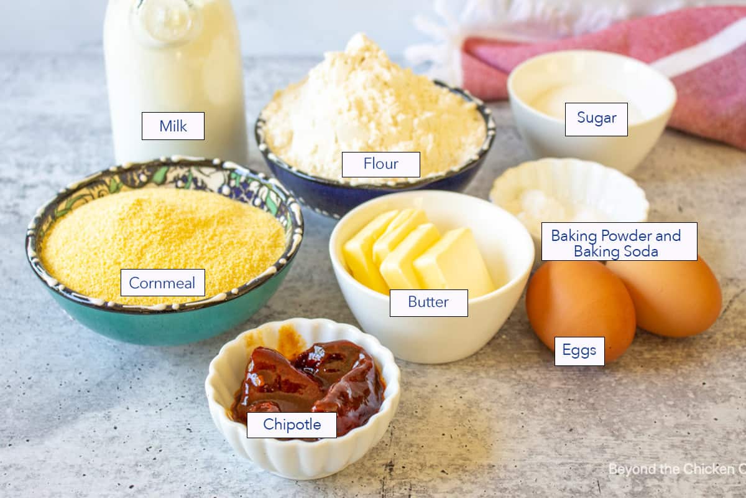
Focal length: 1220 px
[request] Looking at this photo, what's the depth of the white bowl of butter at <482, 308>, in cm? Answer in a sentence.
[reply] By my estimate, the white bowl of butter at <482, 308> is 48.7cm from the camera.
[request] Okay, how far behind the fluted white bowl at <298, 449> does the white bowl of sugar at <589, 86> sit, in cm? Answer in a sentence.
[reply] Relative to the camera, the white bowl of sugar at <589, 86> is deeper than the fluted white bowl at <298, 449> by 21.6cm.
[request] How far does the camera sit from the teal ceramic bowl at <171, 314>, in cm? Answer in a sentence.
[reply] Seen from the camera, the teal ceramic bowl at <171, 314> lies at a depth of 47.1cm.
[request] what is distance of pixel <405, 413> to the camera
Answer in cm. Tell me briefly.
[reply] The distance from the camera to pixel <405, 413> is 48.8cm.
[request] Which of the two, pixel <279, 43> or the brown egg at <672, 295>, is further from the camera? Answer in a sentence.
[reply] In terms of distance to the camera, between pixel <279, 43> and the brown egg at <672, 295> the larger belongs to pixel <279, 43>.
[request] Find the real distance, not the image one, between the brown egg at <672, 295> and the white bowl of butter at <482, 308>. Answer in cm. Answer in a sentence.
[reply] The direct distance between the brown egg at <672, 295> and the white bowl of butter at <482, 308> works out to 8.3cm.
[request] Where along the depth axis is pixel <222, 238>, counting from the camera, in cm? Tell me briefly.
[reply] Along the camera's viewing axis, pixel <222, 238> is 51.0cm out.
